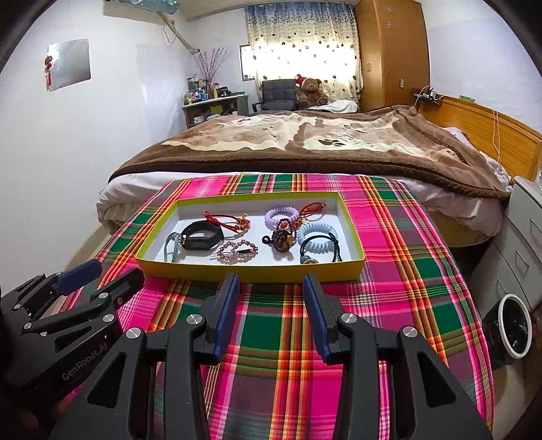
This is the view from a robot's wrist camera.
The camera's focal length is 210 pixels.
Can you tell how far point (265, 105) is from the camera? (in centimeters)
225.6 cm
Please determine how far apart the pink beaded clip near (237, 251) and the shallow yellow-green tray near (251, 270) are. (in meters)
0.058 m
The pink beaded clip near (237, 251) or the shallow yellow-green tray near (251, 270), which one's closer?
the shallow yellow-green tray
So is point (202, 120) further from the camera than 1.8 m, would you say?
yes
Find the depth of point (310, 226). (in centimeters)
29.1 cm
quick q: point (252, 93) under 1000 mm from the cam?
no
